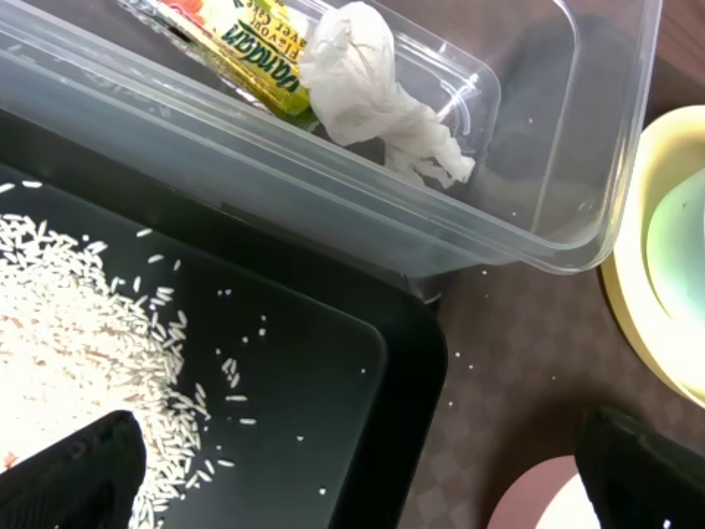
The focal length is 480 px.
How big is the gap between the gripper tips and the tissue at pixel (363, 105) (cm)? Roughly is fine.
about 13 centimetres
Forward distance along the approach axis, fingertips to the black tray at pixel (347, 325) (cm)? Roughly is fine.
about 11 centimetres
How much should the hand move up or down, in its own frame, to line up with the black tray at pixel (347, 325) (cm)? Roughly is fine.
down by 5 centimetres
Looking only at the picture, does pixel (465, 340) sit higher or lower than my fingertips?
higher
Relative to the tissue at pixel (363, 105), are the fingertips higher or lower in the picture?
lower
